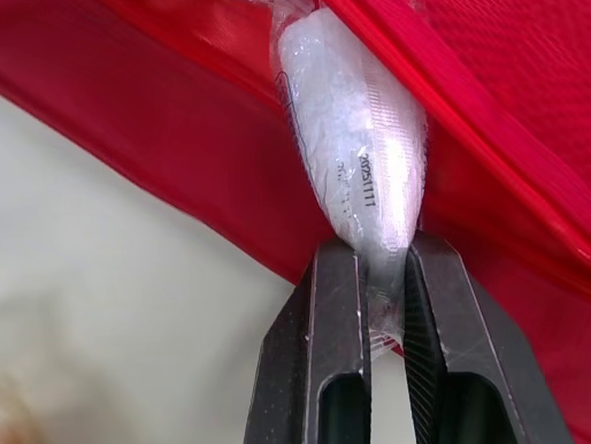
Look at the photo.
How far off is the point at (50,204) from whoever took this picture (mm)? I'd say 107 mm.
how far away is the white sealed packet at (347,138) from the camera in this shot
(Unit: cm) 8.0 cm.
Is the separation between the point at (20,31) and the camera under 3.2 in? no
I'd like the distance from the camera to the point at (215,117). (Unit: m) I'd say 0.109 m.
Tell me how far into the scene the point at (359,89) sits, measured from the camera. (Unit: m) It's roughly 0.081 m from the lens.
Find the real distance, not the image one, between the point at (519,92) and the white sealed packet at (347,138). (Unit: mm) Just about 45 mm.
